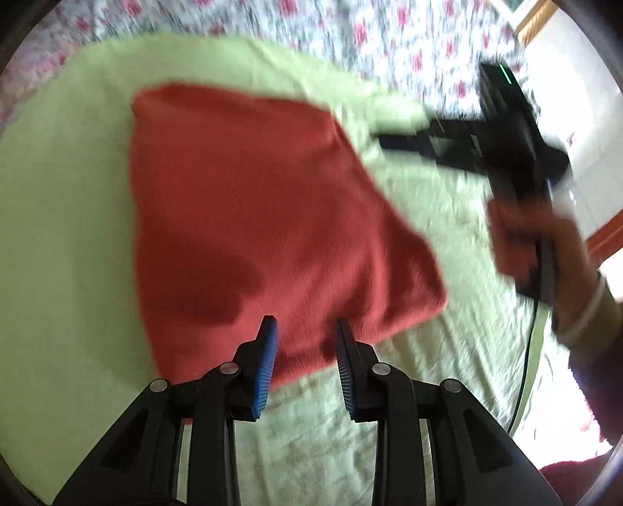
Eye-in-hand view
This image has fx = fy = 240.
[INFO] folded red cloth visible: yes
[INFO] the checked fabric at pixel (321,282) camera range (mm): not in this picture
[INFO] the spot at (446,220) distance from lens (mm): 313
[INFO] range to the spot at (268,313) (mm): 149
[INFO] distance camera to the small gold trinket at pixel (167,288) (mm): no small gold trinket in view
